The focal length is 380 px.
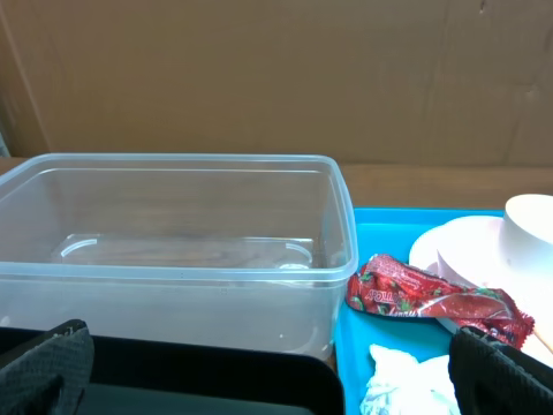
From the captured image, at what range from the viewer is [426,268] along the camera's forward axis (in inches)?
13.06

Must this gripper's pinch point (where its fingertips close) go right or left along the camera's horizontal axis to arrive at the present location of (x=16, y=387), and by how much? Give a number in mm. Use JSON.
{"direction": "left", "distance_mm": 46}

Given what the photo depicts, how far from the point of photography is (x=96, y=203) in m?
0.41

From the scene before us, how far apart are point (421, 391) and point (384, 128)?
43.7cm

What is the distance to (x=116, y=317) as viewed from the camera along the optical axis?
0.25m

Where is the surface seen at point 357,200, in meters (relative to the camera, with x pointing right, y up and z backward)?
(0.107, 0.010, -0.497)

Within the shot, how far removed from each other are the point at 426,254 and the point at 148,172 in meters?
0.29

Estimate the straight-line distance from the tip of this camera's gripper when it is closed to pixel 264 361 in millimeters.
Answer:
159

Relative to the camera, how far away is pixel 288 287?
226mm

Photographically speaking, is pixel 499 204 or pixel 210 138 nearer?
pixel 499 204

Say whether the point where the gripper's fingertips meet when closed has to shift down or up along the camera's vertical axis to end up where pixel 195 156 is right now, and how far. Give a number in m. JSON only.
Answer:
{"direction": "up", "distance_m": 0.087}

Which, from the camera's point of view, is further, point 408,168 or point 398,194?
point 408,168

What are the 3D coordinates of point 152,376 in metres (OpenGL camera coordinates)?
(-0.086, -0.117, -0.256)

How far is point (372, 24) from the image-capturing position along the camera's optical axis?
1.671ft

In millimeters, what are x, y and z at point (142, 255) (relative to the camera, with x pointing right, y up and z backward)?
(-143, -51, -397)

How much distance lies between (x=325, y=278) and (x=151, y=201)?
0.830 feet

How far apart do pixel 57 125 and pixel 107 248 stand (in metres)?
0.33

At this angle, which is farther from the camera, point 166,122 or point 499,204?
point 166,122

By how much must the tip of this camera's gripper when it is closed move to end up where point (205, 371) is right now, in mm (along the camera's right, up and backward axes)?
(-46, -76, -154)

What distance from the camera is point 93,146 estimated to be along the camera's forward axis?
0.63 meters

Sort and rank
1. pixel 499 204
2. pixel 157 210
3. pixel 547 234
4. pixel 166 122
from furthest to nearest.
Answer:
pixel 166 122, pixel 499 204, pixel 157 210, pixel 547 234

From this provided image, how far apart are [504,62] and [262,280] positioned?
50.5 cm

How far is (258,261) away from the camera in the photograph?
1.275 ft

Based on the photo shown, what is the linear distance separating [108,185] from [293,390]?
0.28 metres

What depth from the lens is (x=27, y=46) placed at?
0.56m

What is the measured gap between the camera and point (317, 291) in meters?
0.23

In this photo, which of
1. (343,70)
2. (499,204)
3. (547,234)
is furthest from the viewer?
(343,70)
